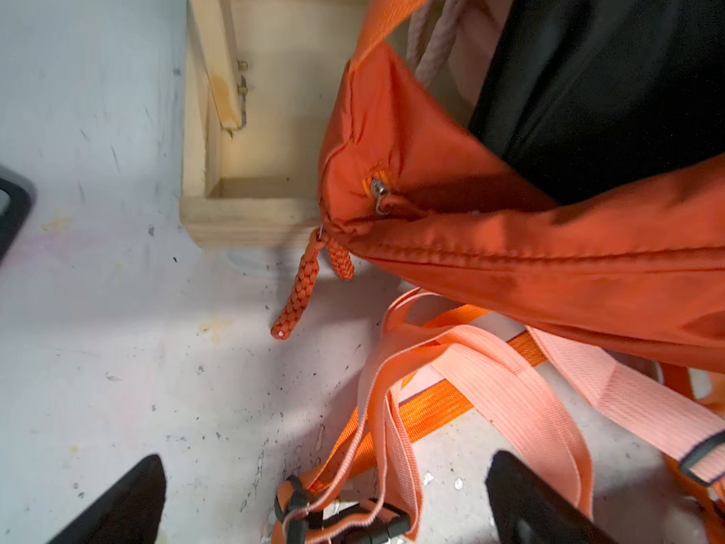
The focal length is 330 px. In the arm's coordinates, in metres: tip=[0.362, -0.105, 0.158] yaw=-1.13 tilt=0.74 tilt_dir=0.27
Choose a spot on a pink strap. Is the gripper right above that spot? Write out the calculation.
Pink strap: pixel (478, 362)
Spot straight below the gripper: (296, 401)
Offset right in the image: about 0.123 m
Offset up in the image: about 0.025 m
Image right, in the arm's axes = (cos(yaw), sin(yaw)) = (cos(-1.13), sin(-1.13)) = (0.427, -0.904)
Image up, in the arm's axes = (-sin(yaw), cos(yaw)) = (0.904, 0.427)
Move = offset right * image right + offset up * image up = 0.123 * (0.427, -0.904) + 0.025 * (0.904, 0.427) = (0.075, -0.101) m
Target = tip + move = (0.362, -0.105) + (0.075, -0.101) = (0.437, -0.206) m
Length of the move = sqrt(0.075^2 + (-0.101)^2) = 0.126 m
Lined up (within 0.02 m)? 0.126 >= 0.02, so no
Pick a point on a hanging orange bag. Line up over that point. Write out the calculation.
Hanging orange bag: pixel (579, 270)
Spot straight below the gripper: (296, 401)
Offset right in the image: about 0.090 m
Offset up in the image: about 0.054 m
Image right, in the arm's axes = (cos(yaw), sin(yaw)) = (cos(-1.13), sin(-1.13)) = (0.427, -0.904)
Image up, in the arm's axes = (-sin(yaw), cos(yaw)) = (0.904, 0.427)
Move = offset right * image right + offset up * image up = 0.090 * (0.427, -0.904) + 0.054 * (0.904, 0.427) = (0.087, -0.058) m
Target = tip + move = (0.362, -0.105) + (0.087, -0.058) = (0.449, -0.163) m
Length of the move = sqrt(0.087^2 + (-0.058)^2) = 0.105 m
Already lined up (within 0.02 m)? 0.105 >= 0.02, so no
